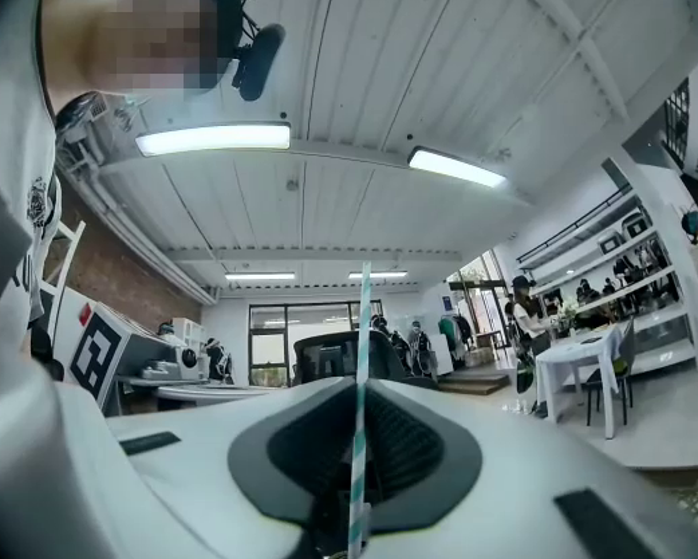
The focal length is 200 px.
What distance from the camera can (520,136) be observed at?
1364mm

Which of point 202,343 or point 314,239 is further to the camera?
point 202,343

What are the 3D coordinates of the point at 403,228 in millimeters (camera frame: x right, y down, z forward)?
(794, -743, 2813)

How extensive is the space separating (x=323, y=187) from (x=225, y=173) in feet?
3.212

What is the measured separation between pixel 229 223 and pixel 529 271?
4032 mm

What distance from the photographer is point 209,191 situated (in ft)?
5.897

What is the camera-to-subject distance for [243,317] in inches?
169.73

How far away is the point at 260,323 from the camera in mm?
4454

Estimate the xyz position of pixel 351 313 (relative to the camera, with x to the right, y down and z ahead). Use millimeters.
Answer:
(61, 828, 4942)

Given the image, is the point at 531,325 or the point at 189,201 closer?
the point at 531,325

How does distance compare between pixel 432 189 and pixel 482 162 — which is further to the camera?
pixel 432 189

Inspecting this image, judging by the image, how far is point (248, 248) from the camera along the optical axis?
2884mm

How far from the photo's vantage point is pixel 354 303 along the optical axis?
5.039 m

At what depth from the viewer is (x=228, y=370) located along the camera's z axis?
2647mm

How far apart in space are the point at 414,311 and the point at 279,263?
3158mm

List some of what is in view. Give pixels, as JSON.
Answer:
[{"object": "straw", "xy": [358, 389]}]

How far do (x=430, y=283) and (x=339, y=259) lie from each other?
252.4 centimetres

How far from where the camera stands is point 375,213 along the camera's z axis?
2482 millimetres
